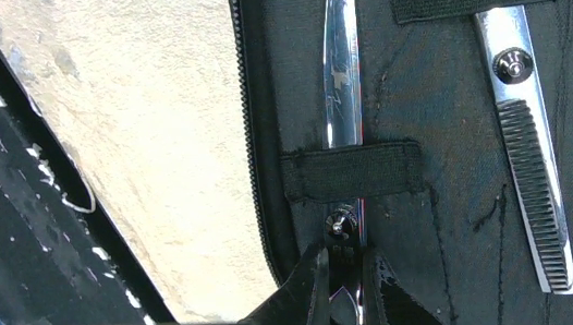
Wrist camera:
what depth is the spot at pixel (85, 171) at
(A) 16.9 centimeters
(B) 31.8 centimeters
(A) 16.9 centimeters
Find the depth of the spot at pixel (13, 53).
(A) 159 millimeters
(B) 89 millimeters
(A) 159 millimeters
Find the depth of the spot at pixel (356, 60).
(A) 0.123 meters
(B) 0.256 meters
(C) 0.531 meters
(A) 0.123 meters
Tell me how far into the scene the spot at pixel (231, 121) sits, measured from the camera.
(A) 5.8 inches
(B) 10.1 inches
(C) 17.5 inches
(A) 5.8 inches
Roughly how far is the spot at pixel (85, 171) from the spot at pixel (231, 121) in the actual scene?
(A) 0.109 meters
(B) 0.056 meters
(B) 0.056 meters
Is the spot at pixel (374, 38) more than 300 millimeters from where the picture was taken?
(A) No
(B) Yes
(A) No
